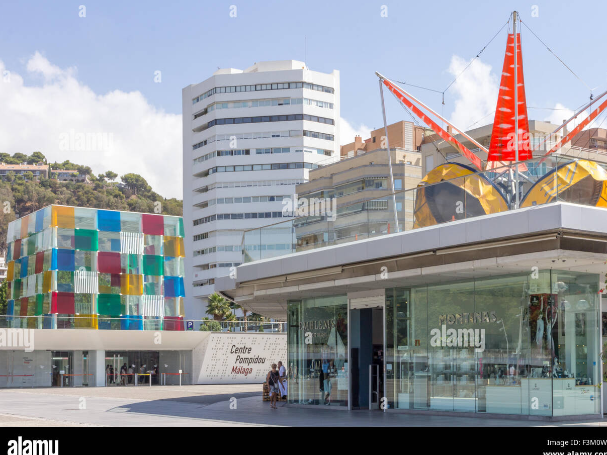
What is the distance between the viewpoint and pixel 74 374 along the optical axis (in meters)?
51.8

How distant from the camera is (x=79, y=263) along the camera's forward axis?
53.3 metres

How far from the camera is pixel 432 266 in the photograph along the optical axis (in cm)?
2005

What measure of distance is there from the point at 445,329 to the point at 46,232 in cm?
3820

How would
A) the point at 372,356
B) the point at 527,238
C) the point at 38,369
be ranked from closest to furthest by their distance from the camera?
the point at 527,238, the point at 372,356, the point at 38,369

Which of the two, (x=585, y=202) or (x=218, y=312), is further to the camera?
(x=218, y=312)

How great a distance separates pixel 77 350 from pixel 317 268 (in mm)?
33149

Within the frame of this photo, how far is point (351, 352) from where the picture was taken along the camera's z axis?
2542cm

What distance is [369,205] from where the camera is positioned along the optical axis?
879 inches

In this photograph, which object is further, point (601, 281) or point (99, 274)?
point (99, 274)

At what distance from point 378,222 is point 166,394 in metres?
17.8

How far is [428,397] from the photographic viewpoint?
72.8 feet

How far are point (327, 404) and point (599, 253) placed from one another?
11.6 metres

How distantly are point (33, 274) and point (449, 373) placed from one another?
39.9 meters

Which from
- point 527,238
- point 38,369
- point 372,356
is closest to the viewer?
point 527,238

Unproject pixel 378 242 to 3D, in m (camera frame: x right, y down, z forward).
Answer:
(2.02, 0.41, 21.09)

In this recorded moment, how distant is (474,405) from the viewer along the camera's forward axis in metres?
20.6

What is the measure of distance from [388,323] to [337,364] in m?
2.99

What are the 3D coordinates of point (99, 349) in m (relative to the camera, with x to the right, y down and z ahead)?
(-13.63, 8.16, 52.41)

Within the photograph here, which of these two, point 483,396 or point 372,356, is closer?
point 483,396

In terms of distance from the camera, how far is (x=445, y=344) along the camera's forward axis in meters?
21.7

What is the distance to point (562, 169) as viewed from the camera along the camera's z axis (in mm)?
17698

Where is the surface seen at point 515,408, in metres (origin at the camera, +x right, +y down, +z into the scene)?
(5.25, 4.50, 19.39)
